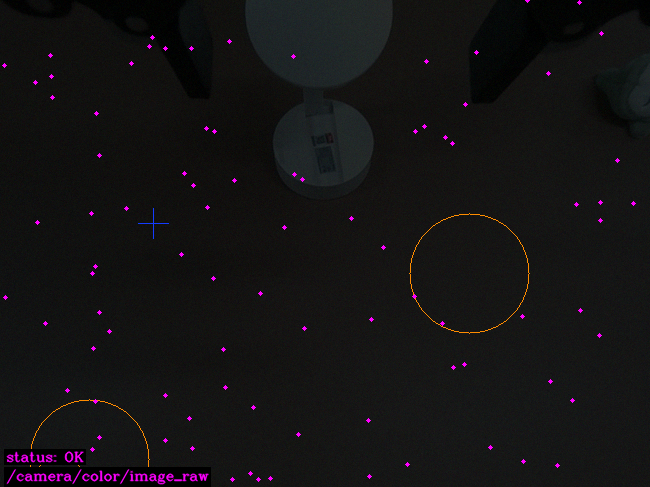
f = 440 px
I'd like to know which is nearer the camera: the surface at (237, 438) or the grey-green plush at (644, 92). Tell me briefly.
The surface at (237, 438) is closer to the camera.

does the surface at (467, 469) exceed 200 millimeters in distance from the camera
yes

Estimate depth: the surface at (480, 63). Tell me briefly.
Somewhere near 145 millimeters.

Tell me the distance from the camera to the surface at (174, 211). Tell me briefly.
It's roughly 520 millimeters from the lens.

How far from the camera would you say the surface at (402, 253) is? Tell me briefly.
Estimated at 505 millimeters.

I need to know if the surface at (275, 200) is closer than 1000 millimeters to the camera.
yes

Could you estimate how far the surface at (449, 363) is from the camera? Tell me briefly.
I'd estimate 466 millimeters.

